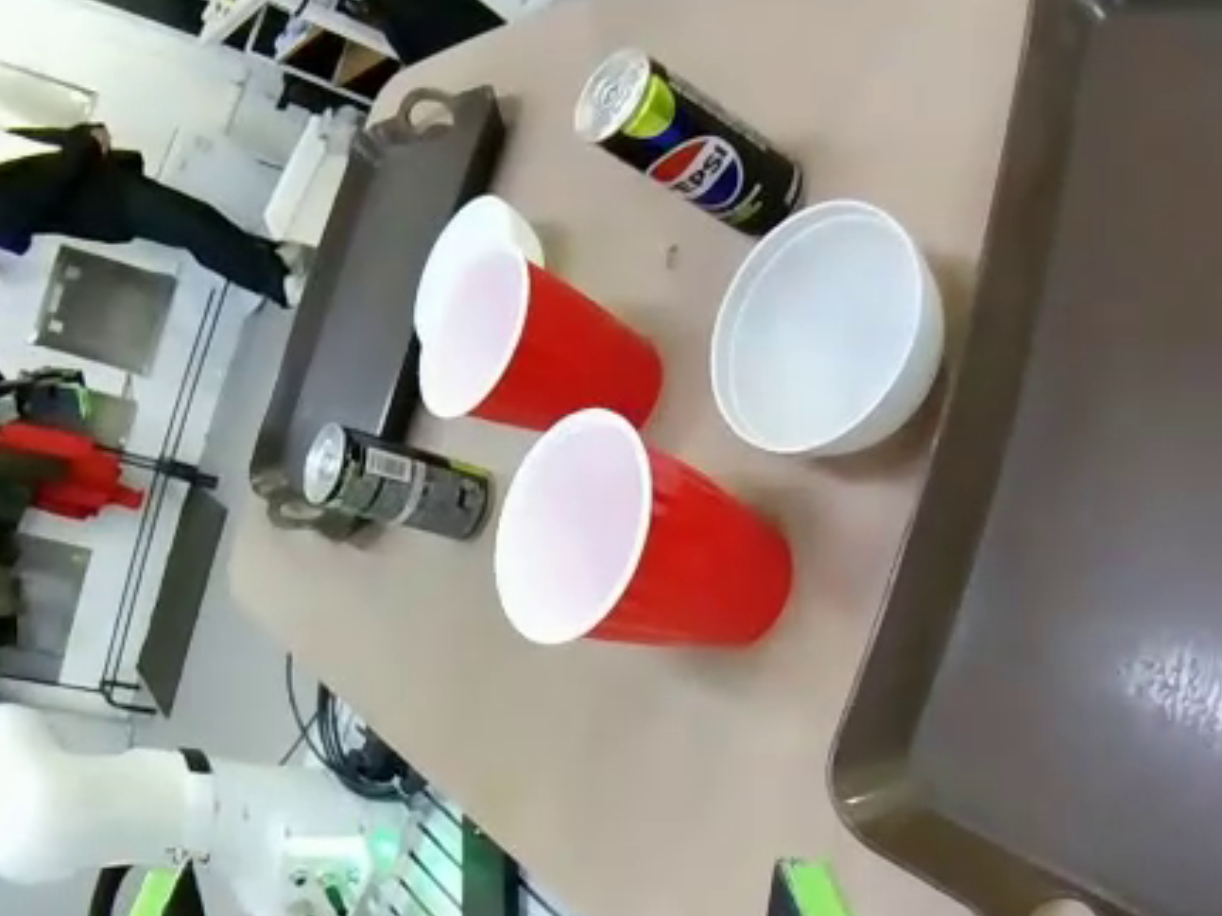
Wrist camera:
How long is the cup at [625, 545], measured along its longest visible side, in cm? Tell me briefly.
I'd guess 12.5 centimeters.

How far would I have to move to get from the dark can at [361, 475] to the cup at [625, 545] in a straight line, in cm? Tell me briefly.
It comes to 26.7 centimeters.

